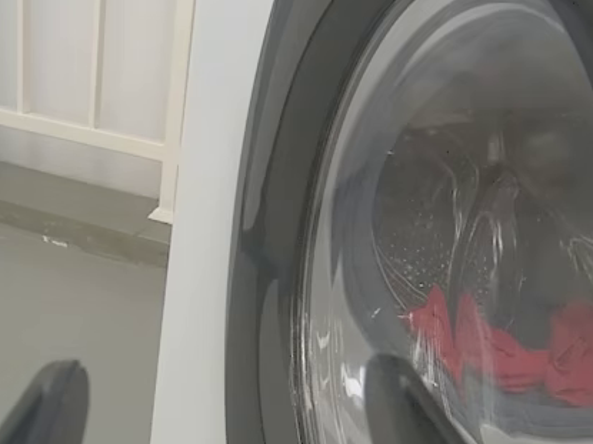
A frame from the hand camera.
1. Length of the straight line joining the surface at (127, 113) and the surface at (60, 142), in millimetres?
235mm
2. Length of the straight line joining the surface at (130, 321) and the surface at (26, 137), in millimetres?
696mm
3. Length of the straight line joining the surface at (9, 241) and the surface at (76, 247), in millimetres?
153mm
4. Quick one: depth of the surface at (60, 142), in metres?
1.687m
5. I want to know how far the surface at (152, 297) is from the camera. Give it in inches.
53.8in
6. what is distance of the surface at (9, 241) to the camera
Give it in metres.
1.532m
